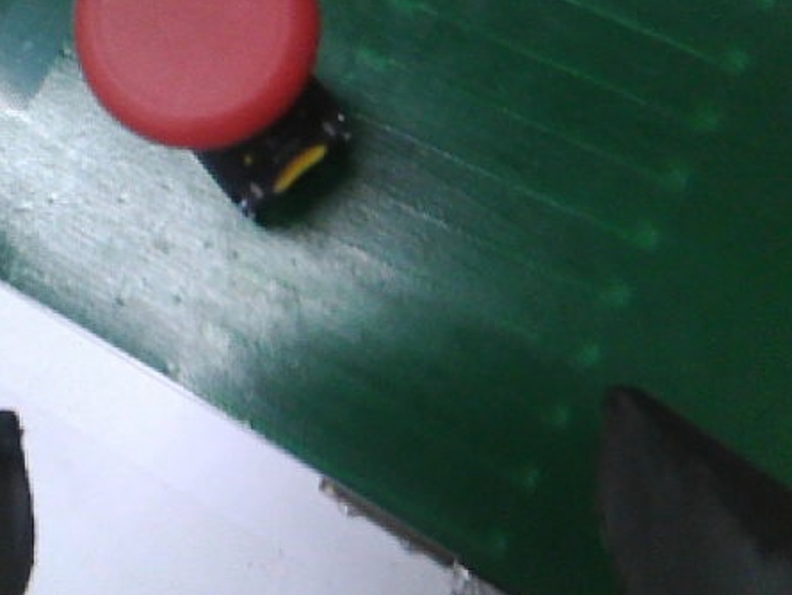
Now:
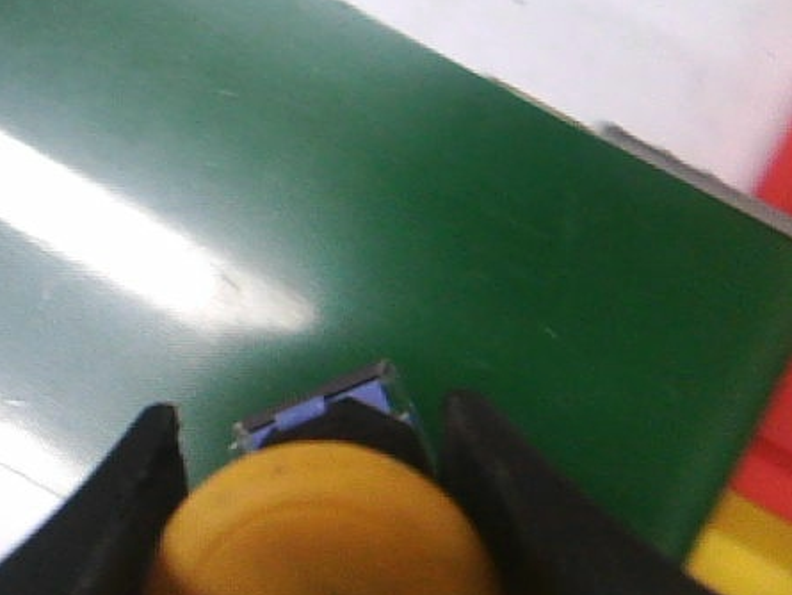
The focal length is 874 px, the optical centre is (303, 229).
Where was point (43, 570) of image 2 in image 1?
on the gripper
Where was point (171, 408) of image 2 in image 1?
on the gripper
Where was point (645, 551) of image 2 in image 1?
on the gripper
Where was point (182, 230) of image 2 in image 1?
hidden
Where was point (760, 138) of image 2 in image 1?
out of view
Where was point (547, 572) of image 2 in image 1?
on the gripper
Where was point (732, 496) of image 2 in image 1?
out of view
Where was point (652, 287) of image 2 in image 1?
out of view
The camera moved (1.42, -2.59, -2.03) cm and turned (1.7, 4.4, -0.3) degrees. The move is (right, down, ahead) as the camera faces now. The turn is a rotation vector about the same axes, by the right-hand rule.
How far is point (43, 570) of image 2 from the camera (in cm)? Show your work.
In image 1: it moves with the camera, so can't triangulate
Estimated depth ≈ 7.6 cm
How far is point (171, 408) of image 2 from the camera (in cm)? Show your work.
In image 1: it moves with the camera, so can't triangulate
Estimated depth ≈ 11.0 cm
